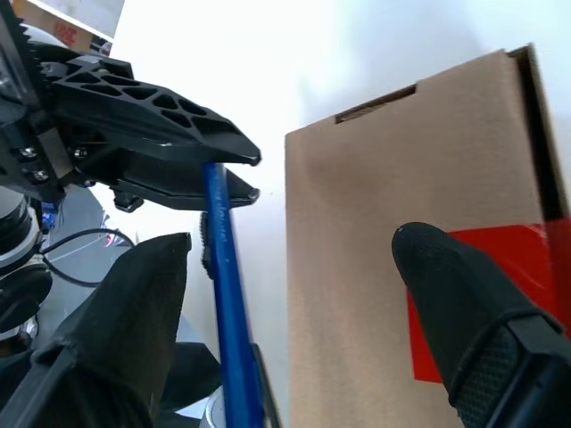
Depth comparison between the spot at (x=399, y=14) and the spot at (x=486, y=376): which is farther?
The spot at (x=399, y=14)
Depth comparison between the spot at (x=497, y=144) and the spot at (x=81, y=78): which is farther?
The spot at (x=81, y=78)
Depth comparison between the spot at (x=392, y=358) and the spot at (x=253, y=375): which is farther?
The spot at (x=392, y=358)
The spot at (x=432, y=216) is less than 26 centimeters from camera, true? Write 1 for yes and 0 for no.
1
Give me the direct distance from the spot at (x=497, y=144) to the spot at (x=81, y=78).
14.3 centimeters
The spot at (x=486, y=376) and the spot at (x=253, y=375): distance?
5.1 centimeters
